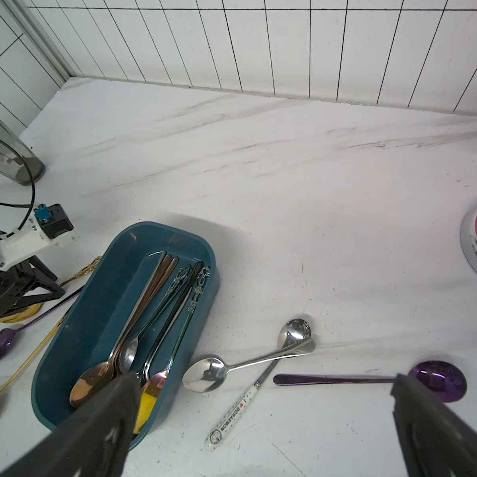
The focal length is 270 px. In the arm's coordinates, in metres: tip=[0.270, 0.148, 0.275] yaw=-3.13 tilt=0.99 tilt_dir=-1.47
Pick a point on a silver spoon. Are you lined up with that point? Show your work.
Silver spoon: pixel (204, 376)
Spot straight below the gripper: (293, 399)
Error right in the picture: about -0.105 m
Error up in the picture: about 0.022 m
Picture right, in the arm's axes = (cos(yaw), sin(yaw)) = (cos(-3.13), sin(-3.13)) = (-1.000, -0.012)
Picture up, in the arm's axes = (-sin(yaw), cos(yaw)) = (0.012, -1.000)
Move = error right * picture right + error up * picture up = -0.105 * (-1.000, -0.012) + 0.022 * (0.012, -1.000) = (0.105, -0.021) m
New position = tip + move = (0.270, 0.148) + (0.105, -0.021) = (0.375, 0.127) m
Distance to move = sqrt(0.105^2 + (-0.021)^2) = 0.107 m
Lined up (within 0.02 m)? 0.107 >= 0.02, so no
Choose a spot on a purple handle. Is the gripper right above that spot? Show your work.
Purple handle: pixel (284, 380)
Spot straight below the gripper: (293, 399)
Error right in the picture: about -0.010 m
Error up in the picture: about 0.019 m
Picture right, in the arm's axes = (cos(yaw), sin(yaw)) = (cos(-3.13), sin(-3.13)) = (-1.000, -0.012)
Picture up, in the arm's axes = (-sin(yaw), cos(yaw)) = (0.012, -1.000)
Move = error right * picture right + error up * picture up = -0.010 * (-1.000, -0.012) + 0.019 * (0.012, -1.000) = (0.010, -0.019) m
New position = tip + move = (0.270, 0.148) + (0.010, -0.019) = (0.280, 0.129) m
Distance to move = sqrt(0.010^2 + (-0.019)^2) = 0.021 m
Lined up (within 0.02 m)? 0.021 >= 0.02, so no
